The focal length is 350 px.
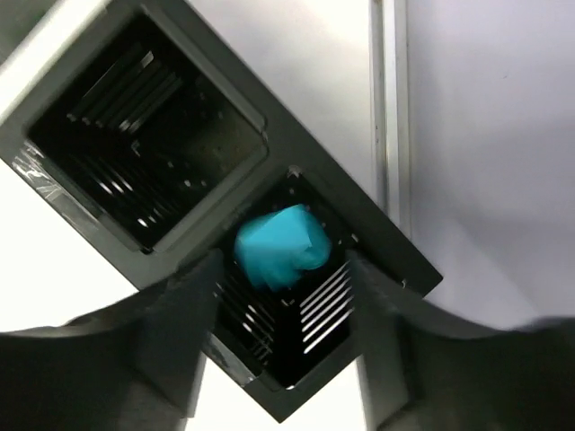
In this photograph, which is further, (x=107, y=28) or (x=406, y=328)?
(x=107, y=28)

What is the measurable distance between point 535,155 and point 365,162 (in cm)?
13.4

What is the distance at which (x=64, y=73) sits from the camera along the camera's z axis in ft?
0.486

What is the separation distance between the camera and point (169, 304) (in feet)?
0.297

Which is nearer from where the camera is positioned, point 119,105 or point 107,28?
point 107,28

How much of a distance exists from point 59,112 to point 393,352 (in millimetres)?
169

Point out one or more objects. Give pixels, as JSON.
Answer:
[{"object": "teal brick", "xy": [283, 244]}]

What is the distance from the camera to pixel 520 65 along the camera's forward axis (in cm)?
17.4

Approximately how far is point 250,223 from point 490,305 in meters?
0.156

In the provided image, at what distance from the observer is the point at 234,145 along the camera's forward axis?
0.257 m

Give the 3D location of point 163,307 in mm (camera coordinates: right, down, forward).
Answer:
(-33, 23, 87)

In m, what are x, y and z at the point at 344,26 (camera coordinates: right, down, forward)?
(0.039, -0.146, 0.273)

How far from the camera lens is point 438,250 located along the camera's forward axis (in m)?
0.278

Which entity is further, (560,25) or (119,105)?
(119,105)

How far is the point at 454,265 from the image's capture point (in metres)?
0.257

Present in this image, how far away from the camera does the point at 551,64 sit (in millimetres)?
155

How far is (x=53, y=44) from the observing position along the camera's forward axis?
146 mm

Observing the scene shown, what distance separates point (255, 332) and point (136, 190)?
104 mm
